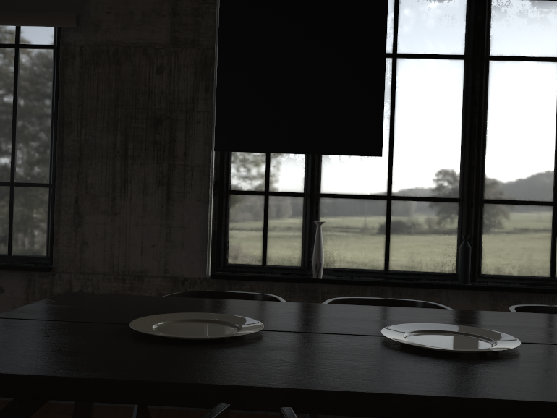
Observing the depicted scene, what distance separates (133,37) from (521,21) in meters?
2.81

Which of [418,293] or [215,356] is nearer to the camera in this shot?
[215,356]

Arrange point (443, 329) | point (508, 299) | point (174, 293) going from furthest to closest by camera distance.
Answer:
point (508, 299) > point (174, 293) > point (443, 329)

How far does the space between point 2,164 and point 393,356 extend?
372cm

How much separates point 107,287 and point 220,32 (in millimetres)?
2029

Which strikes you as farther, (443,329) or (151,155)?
(151,155)

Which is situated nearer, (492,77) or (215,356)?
(215,356)

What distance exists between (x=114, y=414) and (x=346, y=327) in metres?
2.50

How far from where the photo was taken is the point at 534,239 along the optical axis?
181 inches

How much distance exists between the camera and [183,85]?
466 centimetres

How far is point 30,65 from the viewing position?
484cm

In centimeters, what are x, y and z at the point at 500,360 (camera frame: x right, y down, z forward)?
(77, 52, 220)

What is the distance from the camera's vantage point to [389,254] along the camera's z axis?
4.66m

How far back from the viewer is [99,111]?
4701 mm

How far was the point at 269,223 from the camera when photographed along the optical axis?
472 cm

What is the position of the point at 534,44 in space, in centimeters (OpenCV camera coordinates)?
(184, -118, 459)

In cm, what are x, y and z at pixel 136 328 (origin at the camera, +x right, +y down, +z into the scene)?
(-54, 45, 243)

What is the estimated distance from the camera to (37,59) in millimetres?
4837

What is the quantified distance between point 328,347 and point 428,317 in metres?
0.92

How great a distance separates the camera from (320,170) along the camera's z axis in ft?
15.4

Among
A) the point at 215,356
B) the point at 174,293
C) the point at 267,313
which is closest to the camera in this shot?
the point at 215,356

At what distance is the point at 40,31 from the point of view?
4838 mm

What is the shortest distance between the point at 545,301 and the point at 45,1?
164 inches
